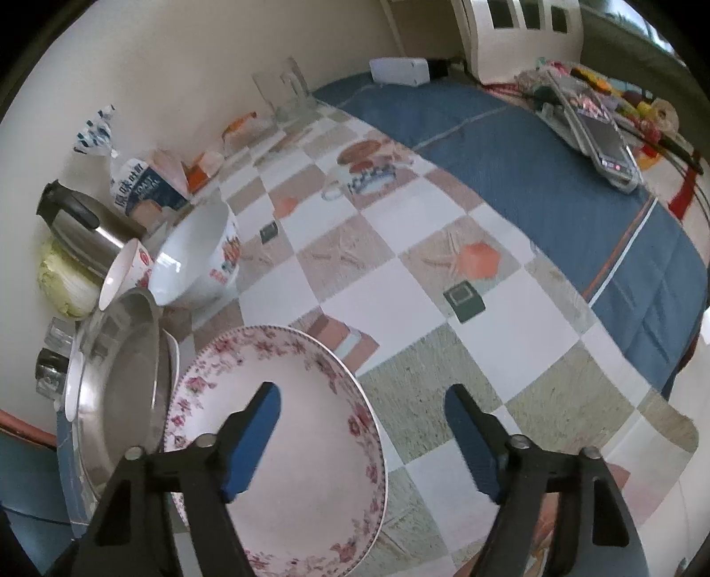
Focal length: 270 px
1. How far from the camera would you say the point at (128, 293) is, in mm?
220
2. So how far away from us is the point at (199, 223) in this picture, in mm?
239
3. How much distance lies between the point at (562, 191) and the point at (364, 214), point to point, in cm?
18
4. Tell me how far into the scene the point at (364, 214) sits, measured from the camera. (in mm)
224
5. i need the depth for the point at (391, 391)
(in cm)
16
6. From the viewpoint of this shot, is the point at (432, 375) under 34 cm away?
Yes.
